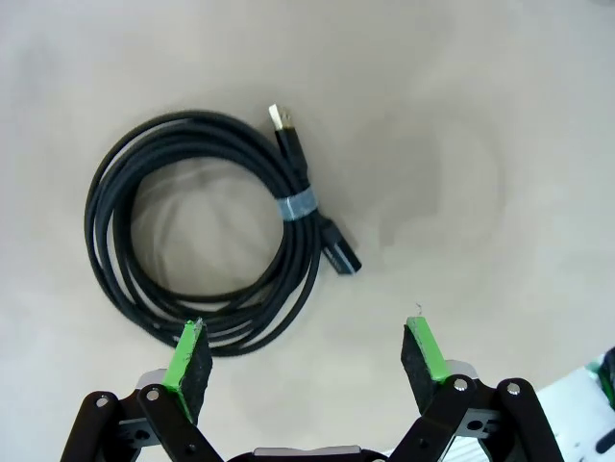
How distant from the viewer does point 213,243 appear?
0.616 feet

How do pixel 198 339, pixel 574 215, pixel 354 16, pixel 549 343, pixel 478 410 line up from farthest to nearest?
pixel 549 343 → pixel 574 215 → pixel 354 16 → pixel 198 339 → pixel 478 410

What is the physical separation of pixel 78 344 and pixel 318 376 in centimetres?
17.2

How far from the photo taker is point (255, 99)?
0.166 metres

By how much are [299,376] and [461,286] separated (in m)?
0.123

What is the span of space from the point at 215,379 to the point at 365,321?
0.108 meters

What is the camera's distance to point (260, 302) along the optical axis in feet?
0.636

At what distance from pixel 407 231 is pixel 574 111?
0.153 m

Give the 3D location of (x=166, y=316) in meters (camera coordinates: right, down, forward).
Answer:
(-0.083, 0.047, 0.192)

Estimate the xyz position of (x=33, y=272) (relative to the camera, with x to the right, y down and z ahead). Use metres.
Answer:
(-0.184, 0.024, 0.183)

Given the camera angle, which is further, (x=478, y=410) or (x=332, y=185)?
(x=332, y=185)

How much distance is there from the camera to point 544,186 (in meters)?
0.194

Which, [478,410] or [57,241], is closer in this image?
[478,410]

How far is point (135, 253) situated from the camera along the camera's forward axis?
0.185 m

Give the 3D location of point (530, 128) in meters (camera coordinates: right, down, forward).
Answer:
(0.142, -0.069, 0.181)

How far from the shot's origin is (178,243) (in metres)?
0.186

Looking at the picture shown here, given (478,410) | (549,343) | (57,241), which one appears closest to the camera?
(478,410)

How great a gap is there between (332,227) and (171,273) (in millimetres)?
96

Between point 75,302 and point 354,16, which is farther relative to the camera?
point 75,302

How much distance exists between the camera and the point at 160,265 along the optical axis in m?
0.189

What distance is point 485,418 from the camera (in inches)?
3.39

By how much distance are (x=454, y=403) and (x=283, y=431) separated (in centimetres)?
19.2

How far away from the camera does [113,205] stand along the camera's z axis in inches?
6.17
